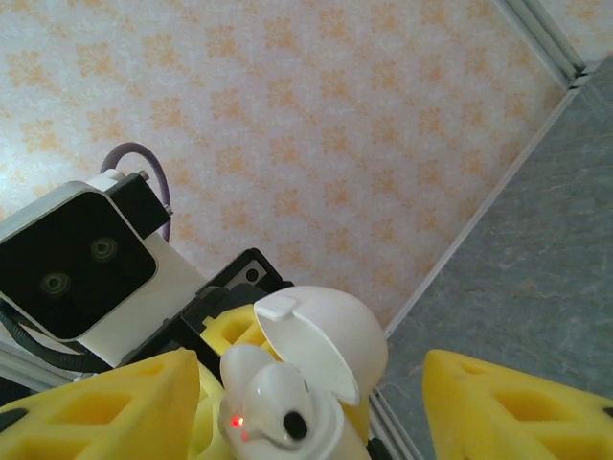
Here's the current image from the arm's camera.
In a straight line, how far is the case at (330, 436) from the fingertips? A rough figure will do. Roughly 23 mm.
